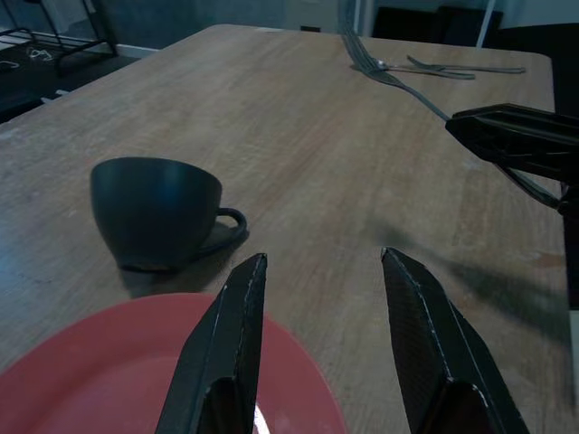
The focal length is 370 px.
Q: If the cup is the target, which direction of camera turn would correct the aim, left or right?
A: left
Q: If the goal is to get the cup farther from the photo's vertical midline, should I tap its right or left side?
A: right
